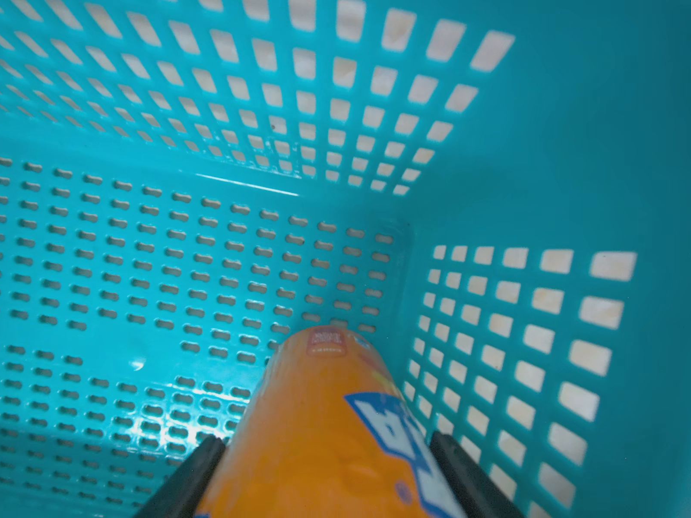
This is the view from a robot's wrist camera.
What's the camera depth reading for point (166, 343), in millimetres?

149

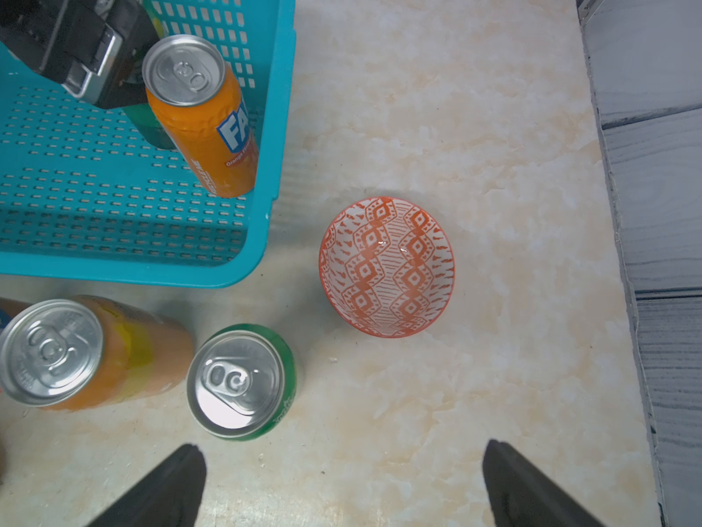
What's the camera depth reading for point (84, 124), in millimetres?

313

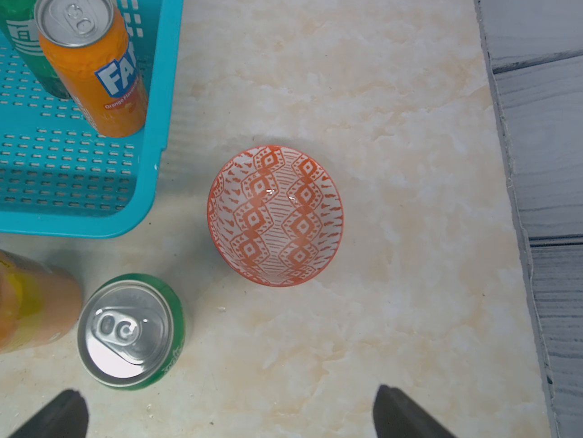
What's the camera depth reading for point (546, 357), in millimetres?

353

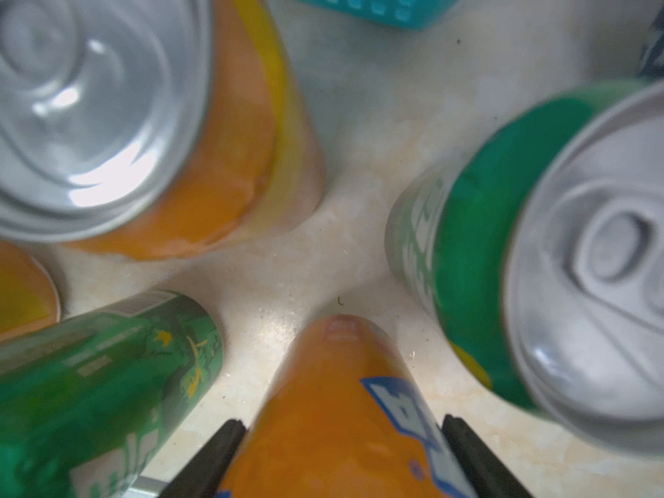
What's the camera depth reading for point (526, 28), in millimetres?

134

